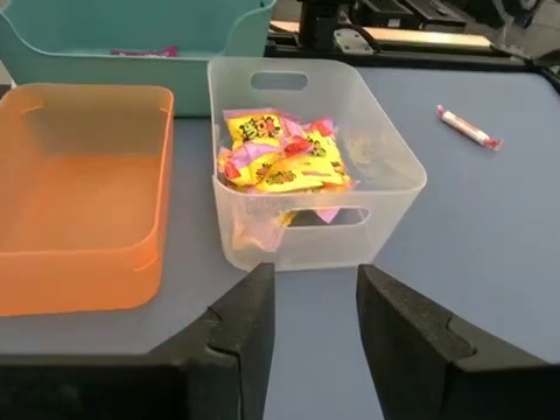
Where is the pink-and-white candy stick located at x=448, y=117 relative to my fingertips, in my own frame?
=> 19.3 cm to the right, 0.1 cm up and 38.2 cm forward
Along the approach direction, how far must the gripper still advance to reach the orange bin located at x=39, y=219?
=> About 17.3 cm
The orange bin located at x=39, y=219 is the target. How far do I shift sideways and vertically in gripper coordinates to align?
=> 20.0 cm to the left and 5.2 cm down
